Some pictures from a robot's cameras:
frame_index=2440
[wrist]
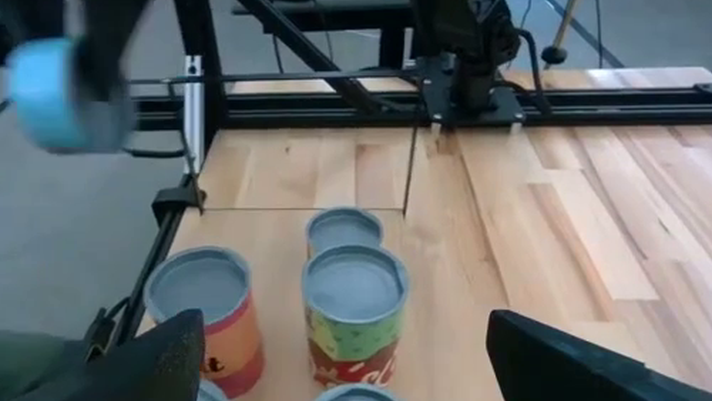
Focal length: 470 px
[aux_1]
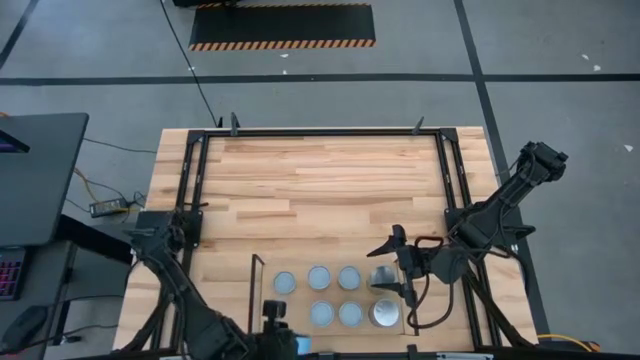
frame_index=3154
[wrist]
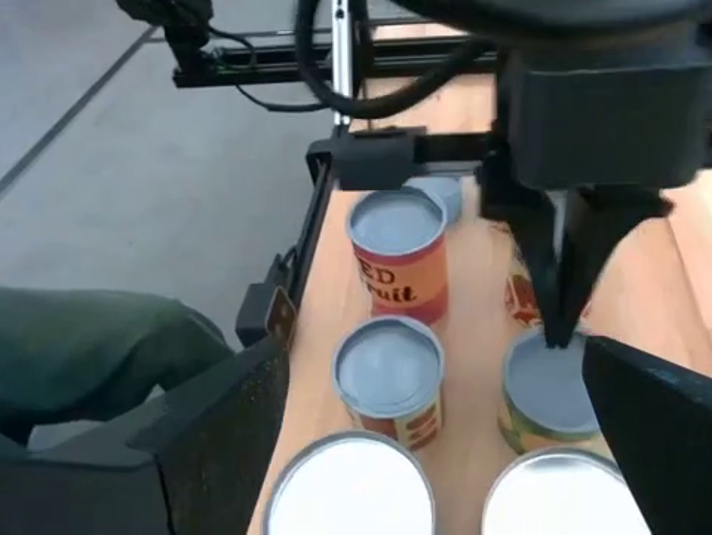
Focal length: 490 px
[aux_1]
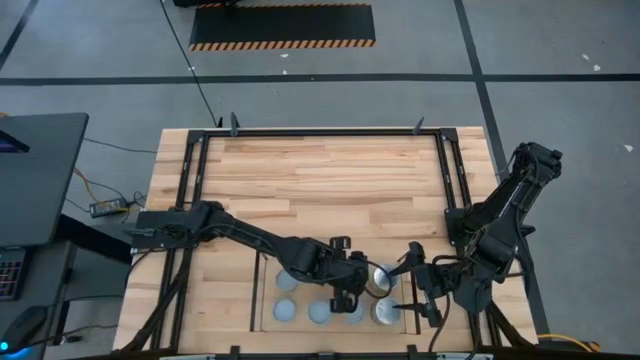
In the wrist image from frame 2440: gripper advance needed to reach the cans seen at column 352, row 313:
6 in
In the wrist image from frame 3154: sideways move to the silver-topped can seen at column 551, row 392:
3 in right
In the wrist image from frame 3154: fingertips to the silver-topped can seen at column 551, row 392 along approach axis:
5 in
